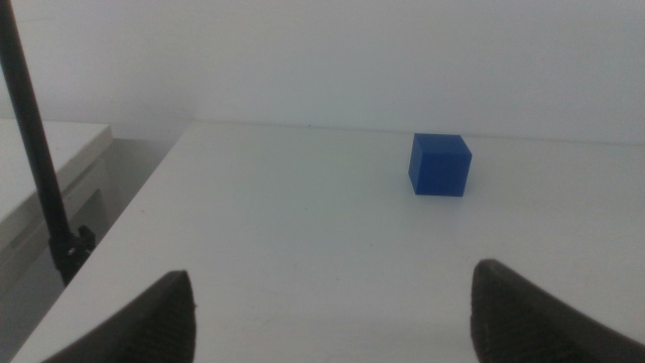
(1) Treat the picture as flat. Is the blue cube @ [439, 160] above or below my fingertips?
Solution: above
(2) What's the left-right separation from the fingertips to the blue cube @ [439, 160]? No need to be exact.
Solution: 12 centimeters to the right
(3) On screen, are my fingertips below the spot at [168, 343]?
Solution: no
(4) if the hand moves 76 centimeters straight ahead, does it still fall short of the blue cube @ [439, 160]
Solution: no
